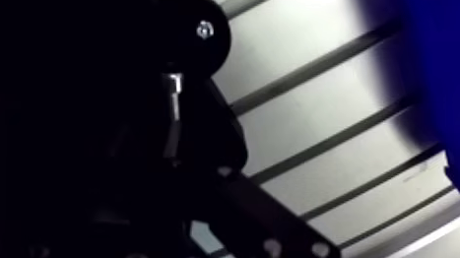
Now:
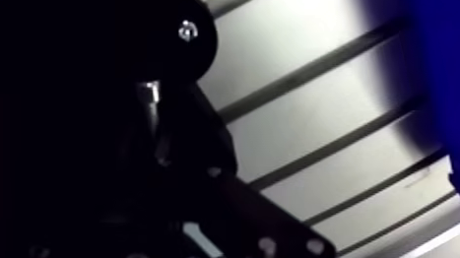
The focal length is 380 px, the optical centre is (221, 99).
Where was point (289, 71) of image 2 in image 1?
[293, 69]
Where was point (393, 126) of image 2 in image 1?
[391, 121]
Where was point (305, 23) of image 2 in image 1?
[309, 24]
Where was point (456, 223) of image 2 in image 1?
[455, 217]
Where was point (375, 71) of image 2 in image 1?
[374, 69]
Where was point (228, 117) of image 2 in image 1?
[237, 111]
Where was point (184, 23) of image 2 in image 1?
[202, 23]
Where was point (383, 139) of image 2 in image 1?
[382, 133]
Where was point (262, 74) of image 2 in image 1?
[268, 72]
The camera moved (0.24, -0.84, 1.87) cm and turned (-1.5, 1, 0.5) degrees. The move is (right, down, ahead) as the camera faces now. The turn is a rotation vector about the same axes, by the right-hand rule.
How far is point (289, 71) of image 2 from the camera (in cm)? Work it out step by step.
Same point in image 1: (293, 69)
Lens distortion: small
Corrected for the turn = (293, 69) rotated by (1.5, -1, -0.5) degrees = (286, 58)
Shift in y = 58 - 71 = -13 px
Pixels from centre = 58 - 99 = -41 px
Depth = (focal length * move down - pixels from centre * move ahead) / shift = (380 * (-0.84) - (-41) * 1.87) / (-13) = (-319.2 - (-76.67)) / (-13) = -242.53 / (-13) = 18.7 cm
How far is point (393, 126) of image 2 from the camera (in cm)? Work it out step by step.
Same point in image 1: (391, 121)
Lens distortion: too large to triangulate
Depth by eye ≈ 19.9 cm
